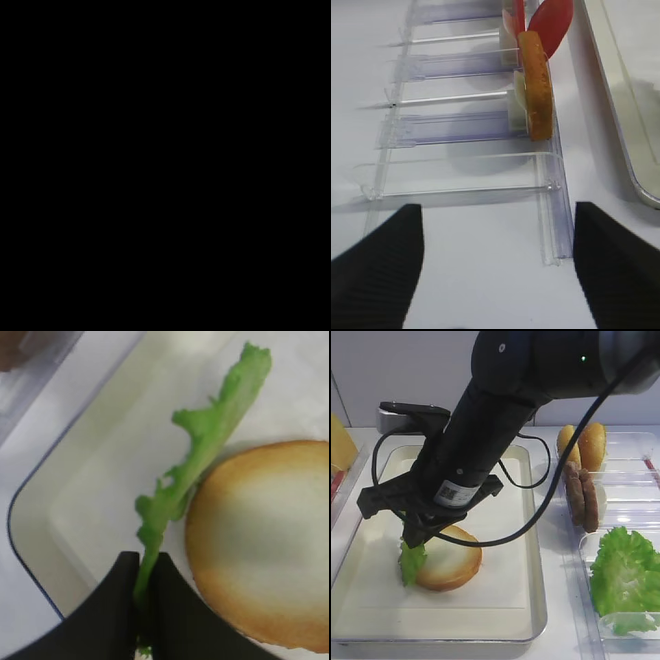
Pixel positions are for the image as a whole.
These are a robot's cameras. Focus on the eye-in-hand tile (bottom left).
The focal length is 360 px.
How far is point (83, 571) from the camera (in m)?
0.23
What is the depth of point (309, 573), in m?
0.16
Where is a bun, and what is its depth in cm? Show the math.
Pixel: (288, 545)
Edges: (284, 442), (284, 647)
Size in pixels = 647 − 442 = 205 px
Actual size ≈ 9.3 cm
Distance from the camera = focal length × actual size ÷ size in pixels = 360 × 9.3 ÷ 205 = 16.3 cm
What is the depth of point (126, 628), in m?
0.08
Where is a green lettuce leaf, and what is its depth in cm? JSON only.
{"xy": [206, 450], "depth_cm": 14.0}
